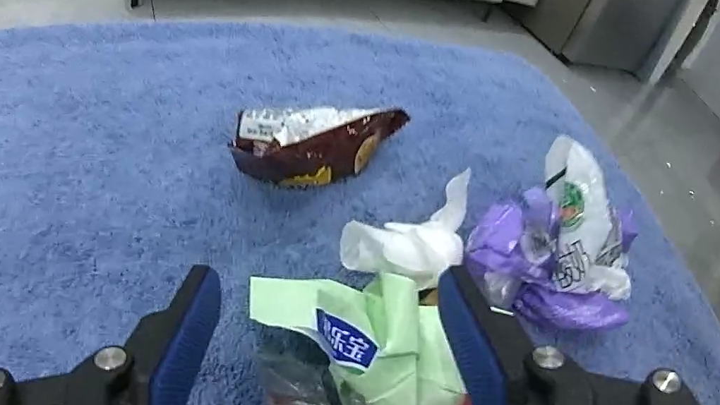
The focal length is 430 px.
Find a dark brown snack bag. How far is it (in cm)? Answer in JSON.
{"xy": [318, 146], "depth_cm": 20.0}
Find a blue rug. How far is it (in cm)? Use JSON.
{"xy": [44, 181], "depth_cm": 17.7}
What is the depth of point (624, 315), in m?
0.17
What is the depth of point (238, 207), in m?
0.20
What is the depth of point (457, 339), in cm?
9.5
